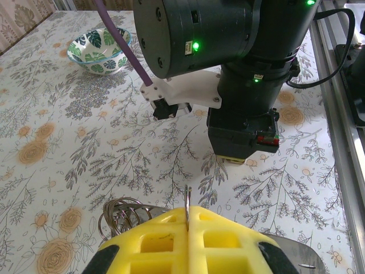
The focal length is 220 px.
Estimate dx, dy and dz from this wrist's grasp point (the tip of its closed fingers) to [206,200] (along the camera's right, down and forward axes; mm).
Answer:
(25, 43, 176)

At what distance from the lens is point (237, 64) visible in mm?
171

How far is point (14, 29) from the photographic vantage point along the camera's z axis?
1.901 feet

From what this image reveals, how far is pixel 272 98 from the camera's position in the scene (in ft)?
0.65

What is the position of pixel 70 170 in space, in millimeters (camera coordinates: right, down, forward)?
(-162, 47, 316)

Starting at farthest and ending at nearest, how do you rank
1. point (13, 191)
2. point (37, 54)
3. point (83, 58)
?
point (37, 54), point (83, 58), point (13, 191)

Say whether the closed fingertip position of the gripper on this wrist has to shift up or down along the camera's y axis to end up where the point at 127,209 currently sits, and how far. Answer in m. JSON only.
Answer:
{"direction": "down", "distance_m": 0.048}

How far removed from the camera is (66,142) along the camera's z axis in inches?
13.71

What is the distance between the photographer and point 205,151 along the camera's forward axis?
1.030 feet

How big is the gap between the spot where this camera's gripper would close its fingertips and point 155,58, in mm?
96

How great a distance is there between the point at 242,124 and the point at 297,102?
0.20 m

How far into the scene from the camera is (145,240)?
0.234 feet

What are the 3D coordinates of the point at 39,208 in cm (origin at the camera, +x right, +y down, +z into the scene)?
(-18.7, 9.2, 28.4)

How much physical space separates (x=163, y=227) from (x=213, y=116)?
0.14 metres

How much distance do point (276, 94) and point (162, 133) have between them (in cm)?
18.8

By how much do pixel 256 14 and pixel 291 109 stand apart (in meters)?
0.25

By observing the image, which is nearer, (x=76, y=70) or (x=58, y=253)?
(x=58, y=253)

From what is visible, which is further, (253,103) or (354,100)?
(354,100)

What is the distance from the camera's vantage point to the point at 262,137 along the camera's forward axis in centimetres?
19.9

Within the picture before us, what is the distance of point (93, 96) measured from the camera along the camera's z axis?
0.41 meters

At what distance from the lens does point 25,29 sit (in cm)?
60.7

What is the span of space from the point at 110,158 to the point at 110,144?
0.98 inches

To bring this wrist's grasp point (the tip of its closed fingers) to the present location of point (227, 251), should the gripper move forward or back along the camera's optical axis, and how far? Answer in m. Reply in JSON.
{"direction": "back", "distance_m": 0.034}

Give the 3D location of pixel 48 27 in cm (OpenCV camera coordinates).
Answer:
(-37.5, -30.3, 60.8)

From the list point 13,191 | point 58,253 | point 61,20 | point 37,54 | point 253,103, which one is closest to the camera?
point 253,103

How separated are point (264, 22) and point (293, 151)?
0.20 meters
